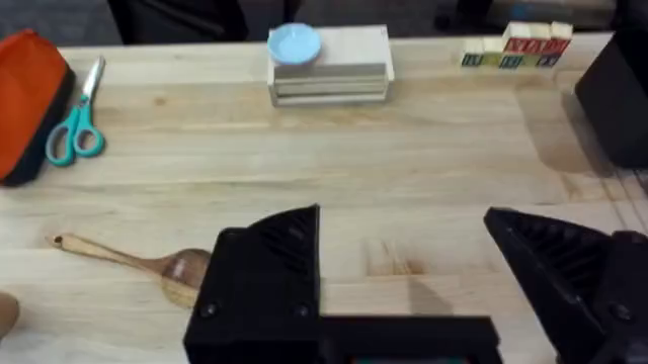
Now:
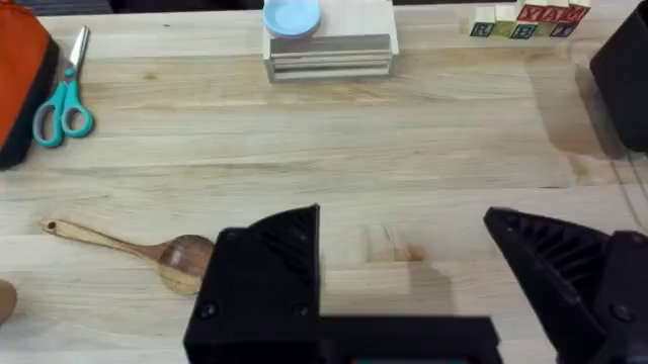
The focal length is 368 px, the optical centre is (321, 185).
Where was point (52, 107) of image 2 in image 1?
[65, 129]
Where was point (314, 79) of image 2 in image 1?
[315, 104]
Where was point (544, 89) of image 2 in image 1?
[532, 113]
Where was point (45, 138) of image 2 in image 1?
[56, 157]
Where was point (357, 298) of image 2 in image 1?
[358, 312]
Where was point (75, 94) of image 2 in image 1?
[88, 117]
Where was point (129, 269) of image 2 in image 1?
[131, 283]
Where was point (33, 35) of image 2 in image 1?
[52, 64]
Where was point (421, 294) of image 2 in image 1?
[421, 308]
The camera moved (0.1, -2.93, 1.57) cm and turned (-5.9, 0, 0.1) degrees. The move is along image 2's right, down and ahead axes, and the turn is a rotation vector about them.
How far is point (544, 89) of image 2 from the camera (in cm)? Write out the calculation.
In image 1: (532, 113)
Lens distortion: small
Corrected for the turn = (532, 113) rotated by (5.9, 0, -0.1) degrees = (537, 72)
Shift in y = 72 − 89 = -17 px
Pixels from centre = 72 − 185 = -113 px
Depth = (focal length × move down − pixels from centre × move ahead) / shift = (368 × (-2.93) − (-113) × 1.57) / (-17) = (-1078.24 − (-177.41)) / (-17) = -900.83 / (-17) = 53.0 cm
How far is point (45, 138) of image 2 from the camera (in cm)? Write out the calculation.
In image 1: (56, 157)
Lens distortion: small
Corrected for the turn = (56, 157) rotated by (5.9, 0, -0.1) degrees = (52, 119)
Shift in y = 119 − 138 = -19 px
Pixels from centre = 119 − 185 = -66 px
Depth = (focal length × move down − pixels from centre × move ahead) / shift = (368 × (-2.93) − (-66) × 1.57) / (-19) = (-1078.24 − (-103.62)) / (-19) = -974.62 / (-19) = 51.3 cm
